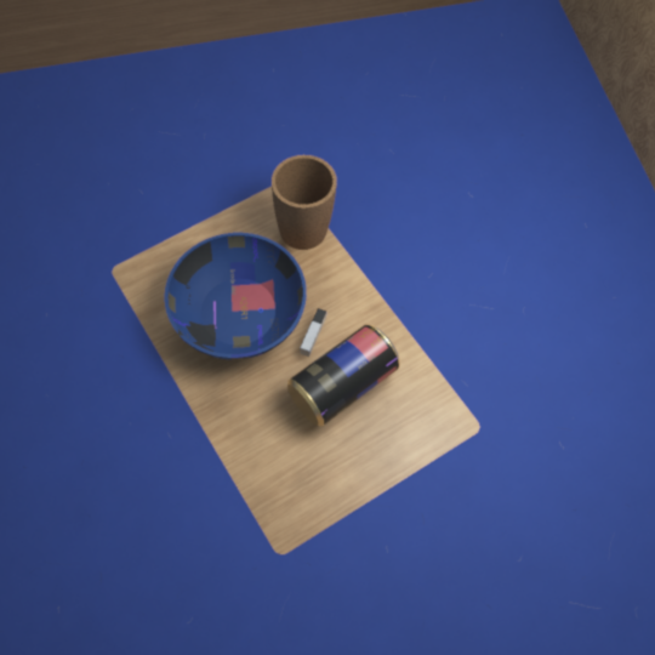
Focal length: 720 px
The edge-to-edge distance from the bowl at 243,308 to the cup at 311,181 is 1.1 in.
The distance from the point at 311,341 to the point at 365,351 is 3.3 in.
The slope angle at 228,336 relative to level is 1°.
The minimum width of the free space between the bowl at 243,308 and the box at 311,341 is 0.8 in.
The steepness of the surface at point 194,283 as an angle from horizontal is 46°.
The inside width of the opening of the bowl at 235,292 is 6.5 in.
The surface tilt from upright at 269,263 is 38°.
